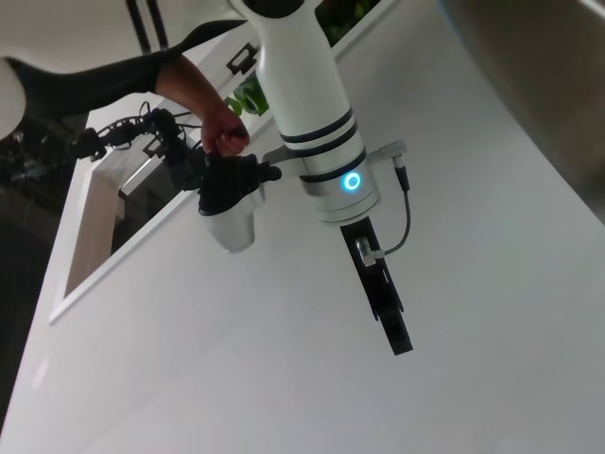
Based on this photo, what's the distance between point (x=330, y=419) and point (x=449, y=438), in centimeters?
16.7 centimeters
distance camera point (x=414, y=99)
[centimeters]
91.3 centimeters
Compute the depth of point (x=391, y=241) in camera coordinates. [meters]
0.803 meters
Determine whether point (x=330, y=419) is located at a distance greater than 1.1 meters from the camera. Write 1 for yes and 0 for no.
0
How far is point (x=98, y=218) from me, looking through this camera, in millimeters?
1579 millimeters
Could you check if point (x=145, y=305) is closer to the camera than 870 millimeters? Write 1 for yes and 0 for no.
0
